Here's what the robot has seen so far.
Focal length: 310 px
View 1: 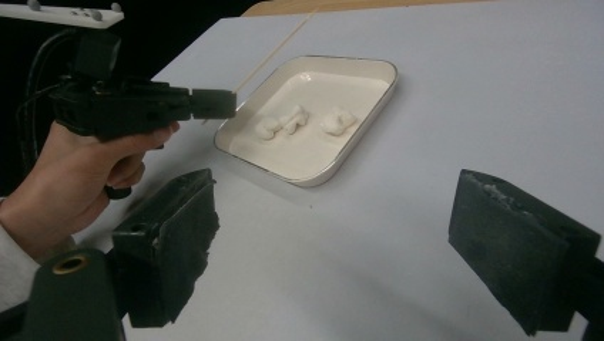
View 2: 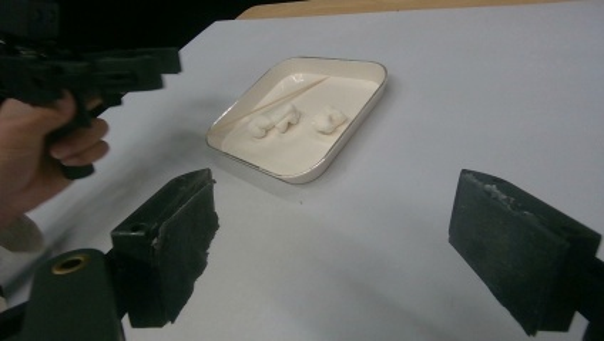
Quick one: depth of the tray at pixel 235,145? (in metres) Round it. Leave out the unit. 0.32
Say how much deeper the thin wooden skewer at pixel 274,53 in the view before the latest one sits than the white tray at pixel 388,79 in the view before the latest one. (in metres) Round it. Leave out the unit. 0.15
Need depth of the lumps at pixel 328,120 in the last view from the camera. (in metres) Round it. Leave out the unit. 0.27
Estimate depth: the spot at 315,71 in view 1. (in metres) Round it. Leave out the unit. 0.35
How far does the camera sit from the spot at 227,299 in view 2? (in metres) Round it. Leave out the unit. 0.21
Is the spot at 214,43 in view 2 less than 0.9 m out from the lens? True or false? true
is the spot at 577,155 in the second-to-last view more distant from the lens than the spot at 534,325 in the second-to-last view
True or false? true
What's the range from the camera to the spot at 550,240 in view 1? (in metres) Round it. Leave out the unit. 0.06
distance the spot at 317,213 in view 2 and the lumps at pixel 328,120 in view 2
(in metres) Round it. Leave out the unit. 0.09
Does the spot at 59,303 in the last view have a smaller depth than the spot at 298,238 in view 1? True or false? true
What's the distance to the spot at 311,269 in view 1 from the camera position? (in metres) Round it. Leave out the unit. 0.21
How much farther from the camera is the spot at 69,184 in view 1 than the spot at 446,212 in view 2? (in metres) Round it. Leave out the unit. 0.05
